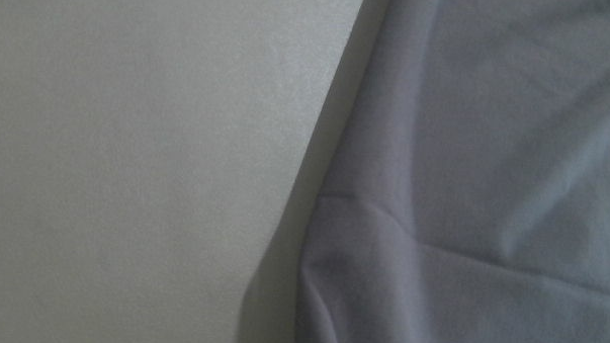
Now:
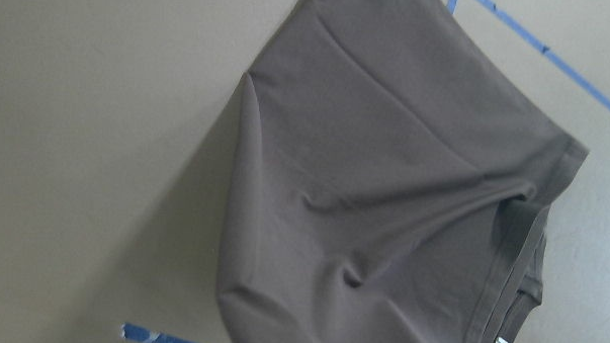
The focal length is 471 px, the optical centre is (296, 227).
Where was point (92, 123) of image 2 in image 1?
out of view
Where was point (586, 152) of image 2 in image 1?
out of view
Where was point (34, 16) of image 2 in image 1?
out of view
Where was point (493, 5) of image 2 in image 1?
out of view
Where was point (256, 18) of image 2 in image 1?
out of view
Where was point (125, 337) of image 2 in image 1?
out of view
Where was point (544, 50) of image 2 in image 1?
out of view
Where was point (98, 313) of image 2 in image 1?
out of view
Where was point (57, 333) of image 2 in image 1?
out of view
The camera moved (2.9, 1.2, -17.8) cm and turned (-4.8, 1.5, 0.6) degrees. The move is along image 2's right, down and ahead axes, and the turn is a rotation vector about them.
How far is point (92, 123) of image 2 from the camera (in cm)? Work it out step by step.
In image 1: out of view, so can't triangulate
Depth by eye: about 30.9 cm
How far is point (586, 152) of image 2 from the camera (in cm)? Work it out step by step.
In image 1: out of view, so can't triangulate
Depth by eye: about 51.6 cm
